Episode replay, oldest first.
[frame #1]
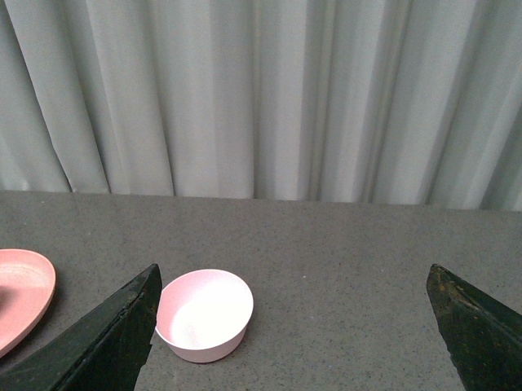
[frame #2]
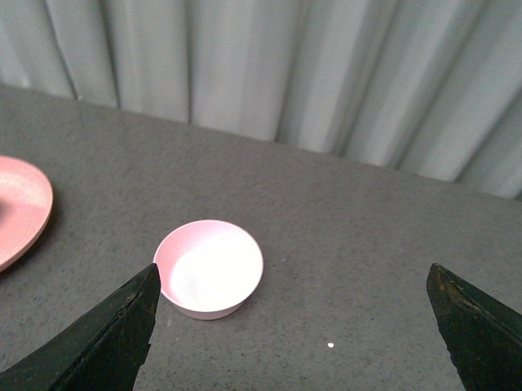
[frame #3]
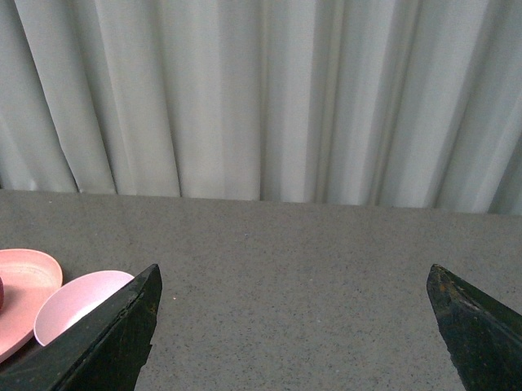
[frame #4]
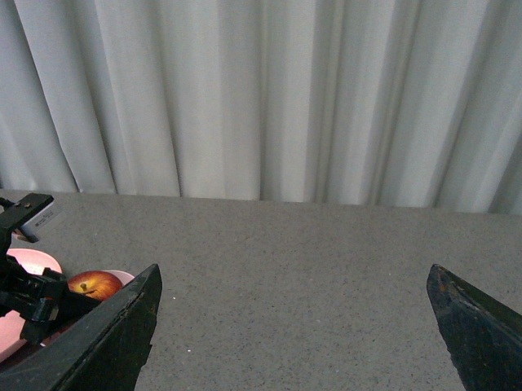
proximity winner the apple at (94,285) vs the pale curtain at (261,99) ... apple
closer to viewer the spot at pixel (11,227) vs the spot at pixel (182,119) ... spot at pixel (11,227)
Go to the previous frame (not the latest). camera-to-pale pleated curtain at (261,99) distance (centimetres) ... 62.3
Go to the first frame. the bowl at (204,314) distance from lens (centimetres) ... 43.7
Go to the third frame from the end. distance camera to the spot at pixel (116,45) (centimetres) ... 57.2
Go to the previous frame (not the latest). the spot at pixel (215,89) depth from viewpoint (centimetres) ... 58.4
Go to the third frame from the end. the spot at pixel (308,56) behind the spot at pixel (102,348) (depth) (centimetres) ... 47.9
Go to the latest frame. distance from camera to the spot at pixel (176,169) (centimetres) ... 69.8
